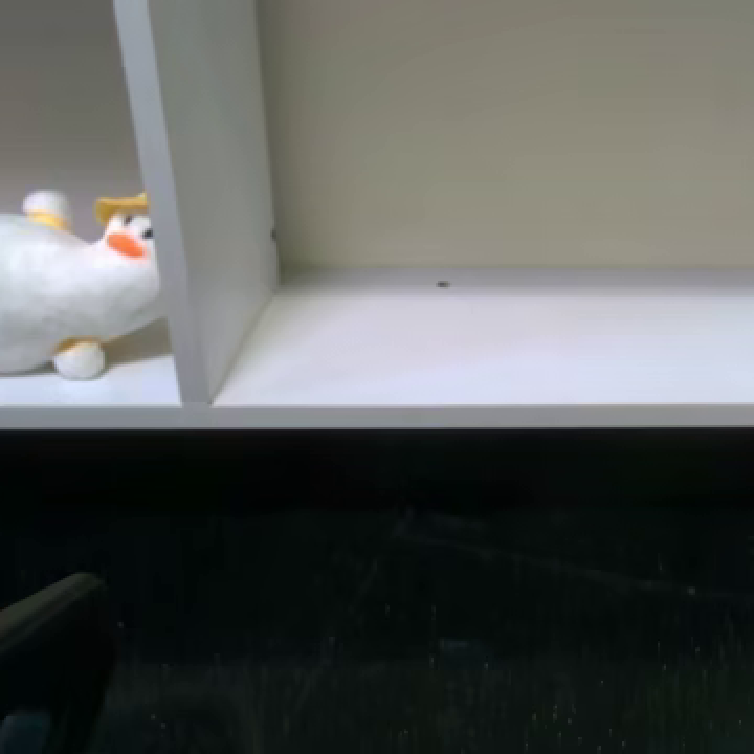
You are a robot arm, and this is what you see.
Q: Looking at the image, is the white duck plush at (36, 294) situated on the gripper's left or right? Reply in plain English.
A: Compared with the jaws, the white duck plush at (36, 294) is off to the left.
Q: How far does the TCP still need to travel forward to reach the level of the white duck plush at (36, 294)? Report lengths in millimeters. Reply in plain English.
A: The approach-axis offset between the TCP and the white duck plush at (36, 294) is 219 mm.
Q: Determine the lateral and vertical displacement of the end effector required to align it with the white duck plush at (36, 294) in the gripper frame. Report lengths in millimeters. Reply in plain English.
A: The alignment correction needed for the white duck plush at (36, 294) in the tool frame is 190 mm to the left and 39 mm down.
